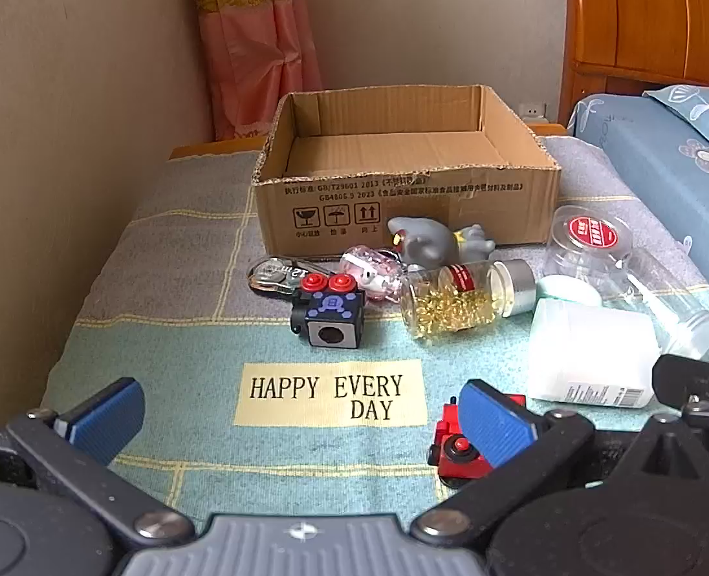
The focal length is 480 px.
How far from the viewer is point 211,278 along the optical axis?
0.396 meters

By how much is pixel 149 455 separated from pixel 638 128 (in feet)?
3.574

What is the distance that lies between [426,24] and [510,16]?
9.47 inches

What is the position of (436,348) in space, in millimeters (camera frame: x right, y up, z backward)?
(57, -42, -329)

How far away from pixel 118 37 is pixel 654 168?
0.951 meters

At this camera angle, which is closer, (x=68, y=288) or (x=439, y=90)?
(x=68, y=288)

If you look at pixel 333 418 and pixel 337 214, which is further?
pixel 337 214

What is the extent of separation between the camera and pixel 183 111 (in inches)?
32.49

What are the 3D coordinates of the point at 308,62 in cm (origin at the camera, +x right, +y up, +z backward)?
(-9.4, 50.5, -99.6)

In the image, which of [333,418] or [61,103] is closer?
[333,418]

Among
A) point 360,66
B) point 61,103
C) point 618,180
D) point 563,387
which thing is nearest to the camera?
point 563,387

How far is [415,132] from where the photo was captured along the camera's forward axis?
1.907 feet

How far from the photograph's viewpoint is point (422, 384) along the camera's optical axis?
30.7 centimetres

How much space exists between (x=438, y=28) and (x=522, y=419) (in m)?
1.283

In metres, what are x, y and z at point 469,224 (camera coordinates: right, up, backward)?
(0.095, 0.051, -0.388)

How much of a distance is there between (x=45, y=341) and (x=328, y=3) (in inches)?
42.63

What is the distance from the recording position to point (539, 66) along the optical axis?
3.965 feet

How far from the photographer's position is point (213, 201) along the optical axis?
0.488 m

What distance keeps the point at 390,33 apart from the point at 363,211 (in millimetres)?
995

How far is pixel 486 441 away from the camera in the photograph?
0.118m

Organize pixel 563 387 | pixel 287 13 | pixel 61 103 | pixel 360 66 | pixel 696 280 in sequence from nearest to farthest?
pixel 563 387, pixel 696 280, pixel 61 103, pixel 287 13, pixel 360 66

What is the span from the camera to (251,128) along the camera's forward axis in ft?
3.120

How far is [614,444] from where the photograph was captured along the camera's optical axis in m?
0.088
